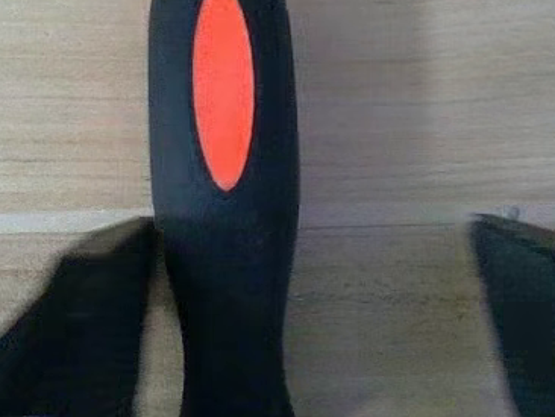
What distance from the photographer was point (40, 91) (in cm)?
10.8

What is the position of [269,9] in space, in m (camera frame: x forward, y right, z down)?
(0.094, -0.001, -0.032)

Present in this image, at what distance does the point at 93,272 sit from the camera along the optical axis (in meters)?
0.079

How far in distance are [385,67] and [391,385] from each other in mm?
59

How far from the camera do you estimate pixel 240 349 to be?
9.0cm

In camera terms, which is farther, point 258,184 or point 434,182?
point 434,182

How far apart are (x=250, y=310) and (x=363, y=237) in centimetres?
2.9

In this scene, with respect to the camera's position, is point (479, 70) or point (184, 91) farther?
point (479, 70)

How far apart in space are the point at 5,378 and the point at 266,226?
0.135 feet

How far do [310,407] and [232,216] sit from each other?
38 mm

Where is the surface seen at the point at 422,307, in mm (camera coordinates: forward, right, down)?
(107, 26, 18)

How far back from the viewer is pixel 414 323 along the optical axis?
0.107 metres

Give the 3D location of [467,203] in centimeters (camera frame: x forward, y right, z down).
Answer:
(11.2, 3.6, -0.1)

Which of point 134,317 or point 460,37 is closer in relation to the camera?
point 134,317

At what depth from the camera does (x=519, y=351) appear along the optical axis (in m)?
0.088

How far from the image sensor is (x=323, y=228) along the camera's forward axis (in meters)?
0.108

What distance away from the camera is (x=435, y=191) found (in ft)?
0.367

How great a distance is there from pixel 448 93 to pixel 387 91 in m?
0.012

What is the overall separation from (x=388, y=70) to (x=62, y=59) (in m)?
0.063

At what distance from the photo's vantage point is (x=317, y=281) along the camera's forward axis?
0.350ft

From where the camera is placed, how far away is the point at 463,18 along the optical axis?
0.391ft
